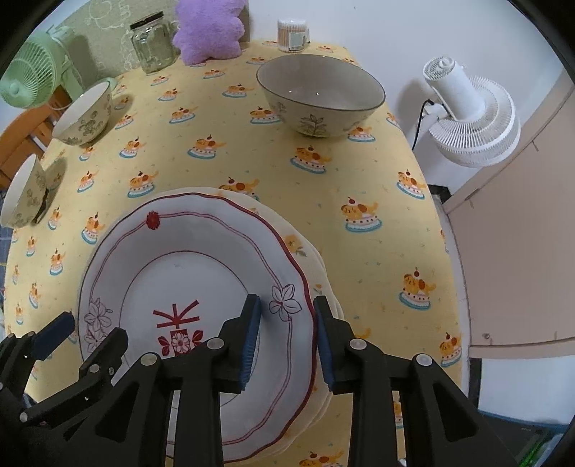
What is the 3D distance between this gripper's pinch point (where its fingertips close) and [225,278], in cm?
4.4

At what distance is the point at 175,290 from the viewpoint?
13.8 centimetres

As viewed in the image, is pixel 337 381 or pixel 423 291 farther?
pixel 423 291

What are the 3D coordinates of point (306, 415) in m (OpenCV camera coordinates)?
(0.011, 0.093, 0.096)

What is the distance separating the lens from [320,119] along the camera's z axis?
0.163 m

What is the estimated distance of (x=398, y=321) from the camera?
166 millimetres

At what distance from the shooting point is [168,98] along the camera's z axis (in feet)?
0.824

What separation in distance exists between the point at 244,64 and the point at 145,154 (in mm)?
239

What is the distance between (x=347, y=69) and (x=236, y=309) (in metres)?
0.267

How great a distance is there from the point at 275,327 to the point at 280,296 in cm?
1.9

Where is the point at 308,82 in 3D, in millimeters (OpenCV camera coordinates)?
(26, -190, 204)

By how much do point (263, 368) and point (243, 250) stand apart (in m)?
0.073

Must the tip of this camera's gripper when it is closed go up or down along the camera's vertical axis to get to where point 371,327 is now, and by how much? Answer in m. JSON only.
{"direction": "down", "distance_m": 0.030}

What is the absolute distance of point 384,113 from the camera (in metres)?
0.252

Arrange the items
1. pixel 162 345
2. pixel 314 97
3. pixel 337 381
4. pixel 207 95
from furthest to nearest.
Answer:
pixel 207 95 > pixel 314 97 > pixel 162 345 > pixel 337 381

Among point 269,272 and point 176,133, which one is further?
point 176,133

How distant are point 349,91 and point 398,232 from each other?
16.5cm

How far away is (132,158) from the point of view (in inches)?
8.36

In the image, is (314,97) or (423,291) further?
(314,97)

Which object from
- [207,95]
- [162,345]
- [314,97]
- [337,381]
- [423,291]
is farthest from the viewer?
[207,95]

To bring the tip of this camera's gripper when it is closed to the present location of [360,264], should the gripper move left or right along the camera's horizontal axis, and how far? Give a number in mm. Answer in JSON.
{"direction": "right", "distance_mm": 62}

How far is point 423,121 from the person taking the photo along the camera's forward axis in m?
0.408

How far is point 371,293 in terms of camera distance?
0.568ft

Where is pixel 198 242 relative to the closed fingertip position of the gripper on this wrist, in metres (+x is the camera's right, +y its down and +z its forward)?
(-0.059, -0.039, 0.009)

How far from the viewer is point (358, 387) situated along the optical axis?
61 millimetres

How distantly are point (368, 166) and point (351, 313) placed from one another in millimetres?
152

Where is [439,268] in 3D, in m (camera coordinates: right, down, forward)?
(0.153, 0.022, 0.182)
